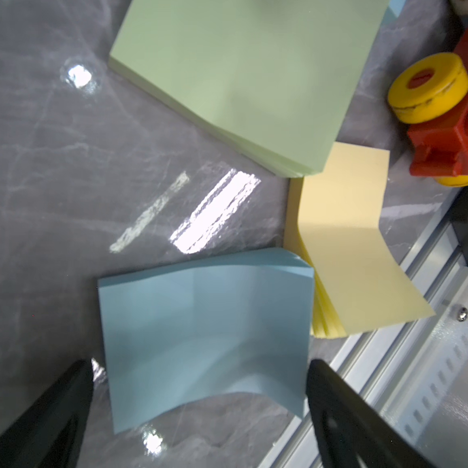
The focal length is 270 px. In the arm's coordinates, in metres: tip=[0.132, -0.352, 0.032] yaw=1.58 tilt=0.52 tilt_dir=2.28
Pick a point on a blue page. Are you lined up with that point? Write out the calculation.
Blue page: pixel (205, 325)
Where the gripper would land: (193, 361)
Gap right in the picture ~ 0.004 m
Gap up in the picture ~ 0.013 m
Picture right, in the arm's axes = (cos(yaw), sin(yaw)) = (cos(1.58), sin(1.58)) = (-0.009, 1.000)
Picture up, in the arm's axes = (-sin(yaw), cos(yaw)) = (-1.000, -0.009)
Move = gap right * picture right + gap up * picture up = 0.004 * (-0.009, 1.000) + 0.013 * (-1.000, -0.009) = (-0.013, 0.004) m
New position = tip + move = (0.132, -0.352) + (-0.013, 0.004) = (0.119, -0.348) m
Length of the move = sqrt((-0.013)**2 + 0.004**2) = 0.014 m
Lined up (within 0.02 m)? 0.014 < 0.02, so yes
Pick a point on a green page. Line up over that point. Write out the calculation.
Green page: pixel (248, 55)
Where the gripper would land: (193, 361)
Gap right in the picture ~ 0.019 m
Gap up in the picture ~ 0.102 m
Picture right, in the arm's axes = (cos(yaw), sin(yaw)) = (cos(1.58), sin(1.58)) = (-0.009, 1.000)
Picture up, in the arm's axes = (-sin(yaw), cos(yaw)) = (-1.000, -0.009)
Move = gap right * picture right + gap up * picture up = 0.019 * (-0.009, 1.000) + 0.102 * (-1.000, -0.009) = (-0.102, 0.018) m
New position = tip + move = (0.132, -0.352) + (-0.102, 0.018) = (0.030, -0.334) m
Length of the move = sqrt((-0.102)**2 + 0.018**2) = 0.104 m
Lined up before the move (within 0.02 m)? 0.104 >= 0.02, so no
